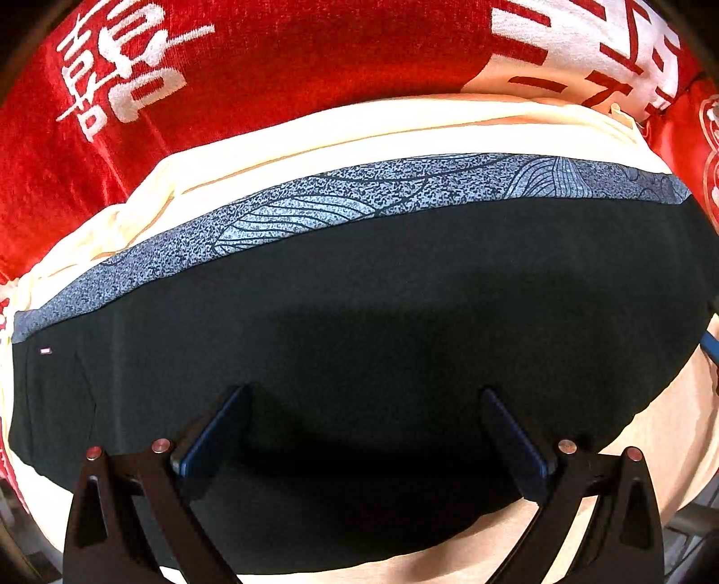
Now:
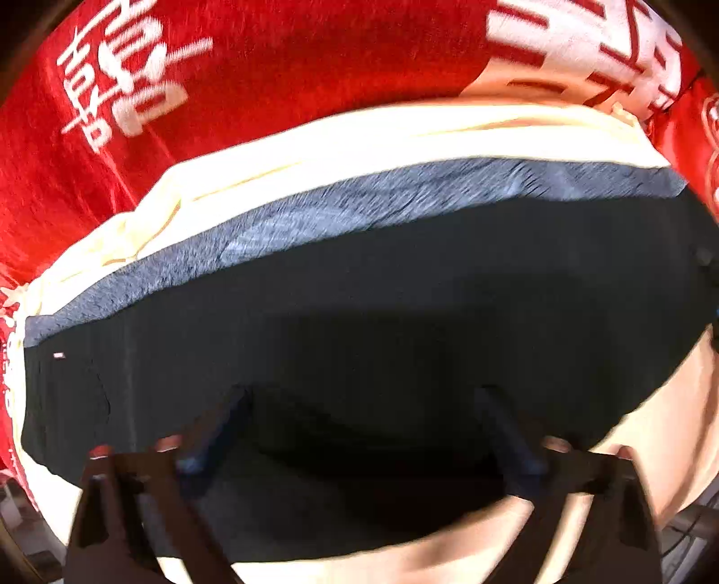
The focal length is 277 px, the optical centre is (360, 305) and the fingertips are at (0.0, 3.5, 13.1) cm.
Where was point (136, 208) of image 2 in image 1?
[128, 199]
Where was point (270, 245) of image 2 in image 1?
[268, 233]
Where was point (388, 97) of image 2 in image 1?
[391, 90]
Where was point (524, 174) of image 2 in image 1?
[535, 170]
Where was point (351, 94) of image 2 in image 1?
[353, 85]
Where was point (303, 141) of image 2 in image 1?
[304, 130]
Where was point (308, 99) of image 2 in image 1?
[309, 90]
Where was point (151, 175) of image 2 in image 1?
[144, 165]
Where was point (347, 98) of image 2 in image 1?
[349, 90]
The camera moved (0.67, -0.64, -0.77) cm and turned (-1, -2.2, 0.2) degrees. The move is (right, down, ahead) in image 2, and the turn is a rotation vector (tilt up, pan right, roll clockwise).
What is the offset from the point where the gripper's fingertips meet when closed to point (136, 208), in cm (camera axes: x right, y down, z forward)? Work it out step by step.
Match in image 1: (128, 199)
Lens distortion: too large to triangulate
Estimated depth ≈ 15.6 cm
Right of the camera ≈ -17.7 cm
Down from the camera ≈ -7.8 cm
Offset = (right, down, depth) - fingertips = (-17.7, -7.8, 15.6) - (0.0, 3.5, 13.1) = (-17.7, -11.3, 2.5) cm
Is that point where the fingertips would close? no
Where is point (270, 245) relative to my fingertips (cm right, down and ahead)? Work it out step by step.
Match in image 1: (268, 233)
Lens distortion: too large to triangulate
Estimated depth ≈ 14.4 cm
Right of the camera ≈ -4.9 cm
Down from the camera ≈ -3.3 cm
Offset = (right, down, depth) - fingertips = (-4.9, -3.3, 14.4) - (0.0, 3.5, 13.1) = (-4.9, -6.8, 1.3) cm
Is that point where the fingertips would close? no
